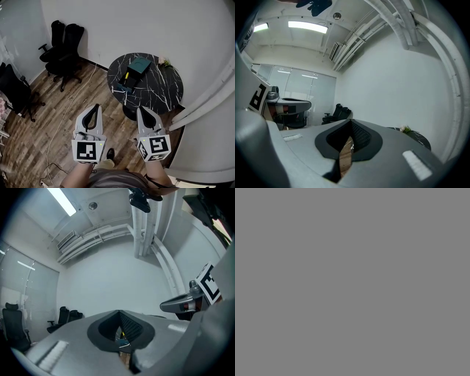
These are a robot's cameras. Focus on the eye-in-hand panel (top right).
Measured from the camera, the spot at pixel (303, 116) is 1.189 meters away.
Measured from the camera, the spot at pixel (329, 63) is 2.316 meters away.
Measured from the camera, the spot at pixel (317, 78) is 1.968 meters away.
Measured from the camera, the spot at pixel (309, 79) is 1.796 meters away.
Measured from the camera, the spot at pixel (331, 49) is 1.937 meters away.
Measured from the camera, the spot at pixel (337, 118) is 1.683 meters away.
